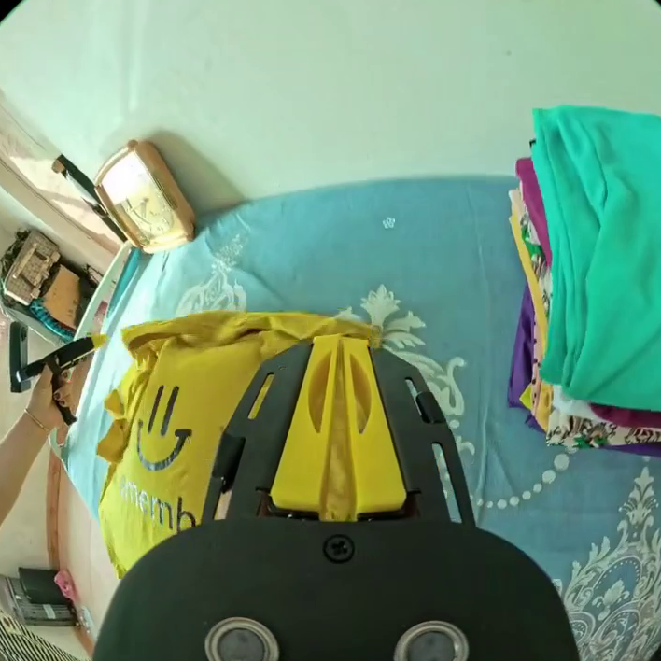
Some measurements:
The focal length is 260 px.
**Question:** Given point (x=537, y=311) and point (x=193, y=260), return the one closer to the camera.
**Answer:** point (x=537, y=311)

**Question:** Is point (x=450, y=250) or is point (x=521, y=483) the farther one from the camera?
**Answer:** point (x=450, y=250)

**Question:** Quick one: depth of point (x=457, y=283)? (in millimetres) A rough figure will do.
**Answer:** 341

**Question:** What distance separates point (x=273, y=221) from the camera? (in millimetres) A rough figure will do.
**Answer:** 579

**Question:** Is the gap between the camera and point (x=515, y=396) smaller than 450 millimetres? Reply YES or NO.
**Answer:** YES

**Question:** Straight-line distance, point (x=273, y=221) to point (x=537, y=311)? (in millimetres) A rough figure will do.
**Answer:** 548

